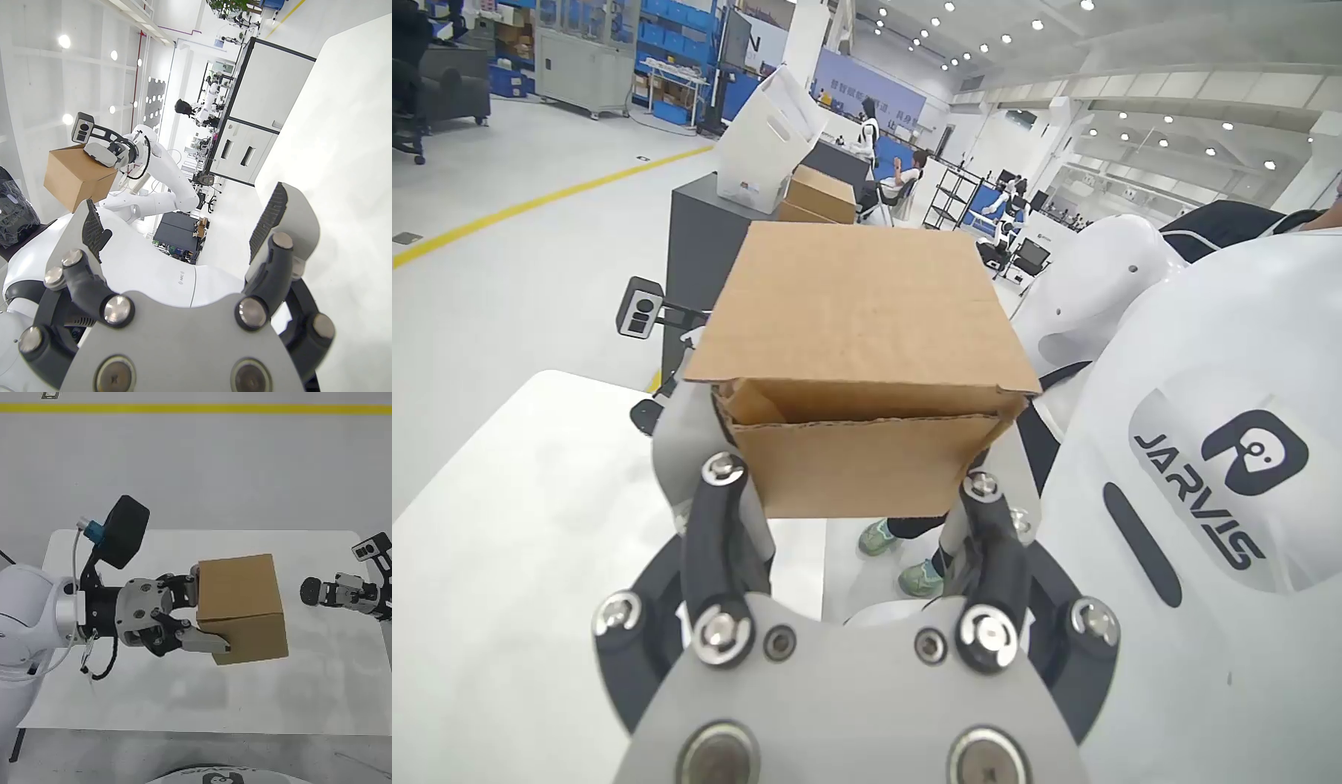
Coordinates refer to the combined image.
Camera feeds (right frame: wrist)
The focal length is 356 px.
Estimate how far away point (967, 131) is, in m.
6.494
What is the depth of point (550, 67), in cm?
392.1
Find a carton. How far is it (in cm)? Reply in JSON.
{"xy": [852, 327], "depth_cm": 8.9}
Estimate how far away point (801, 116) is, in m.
1.018
